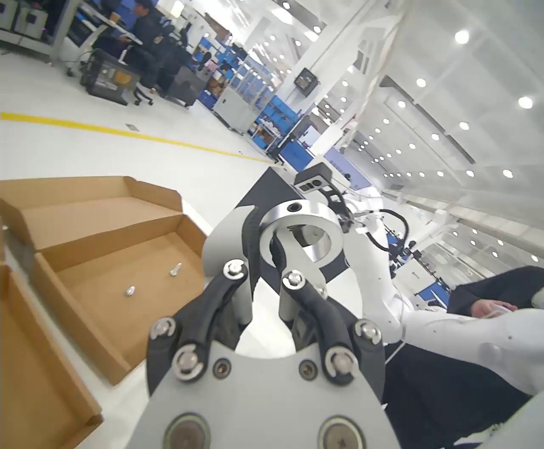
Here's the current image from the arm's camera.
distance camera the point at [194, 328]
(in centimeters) 6.9 cm
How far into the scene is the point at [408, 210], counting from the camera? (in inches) 253.5 in
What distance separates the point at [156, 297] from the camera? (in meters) 0.405 m
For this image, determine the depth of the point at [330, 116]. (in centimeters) 669.6 cm
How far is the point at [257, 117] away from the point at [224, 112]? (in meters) 0.913 m
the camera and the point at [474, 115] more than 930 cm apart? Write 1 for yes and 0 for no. 0
